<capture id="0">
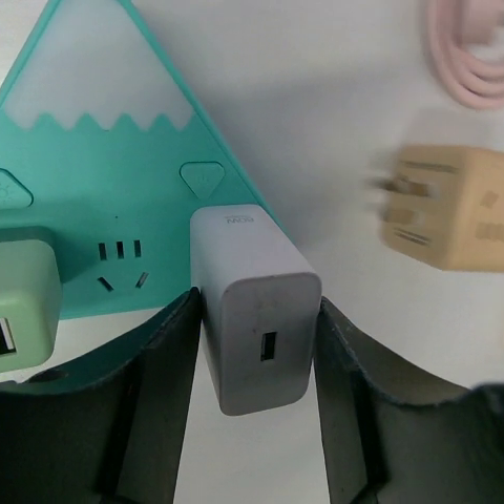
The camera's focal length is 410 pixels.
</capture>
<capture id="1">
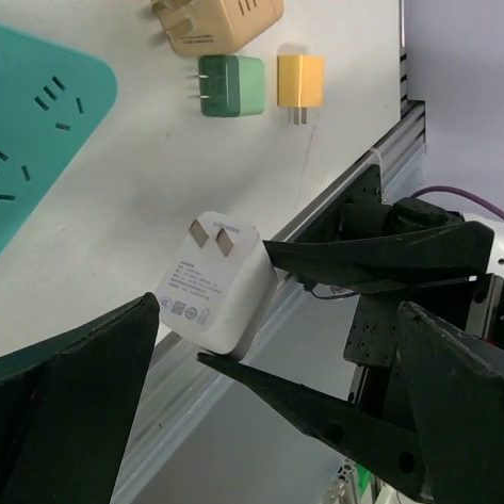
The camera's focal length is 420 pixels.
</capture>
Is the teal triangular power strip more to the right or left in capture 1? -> left
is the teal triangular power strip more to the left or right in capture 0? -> left
